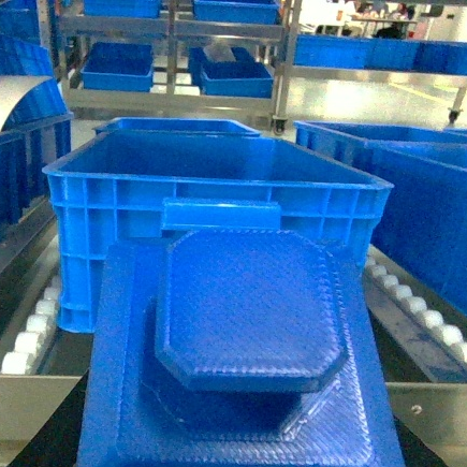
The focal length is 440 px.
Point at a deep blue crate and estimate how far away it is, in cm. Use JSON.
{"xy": [166, 444], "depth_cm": 5.7}
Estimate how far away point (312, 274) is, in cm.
6.7
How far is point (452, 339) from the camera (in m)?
0.49
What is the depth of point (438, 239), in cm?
56.6
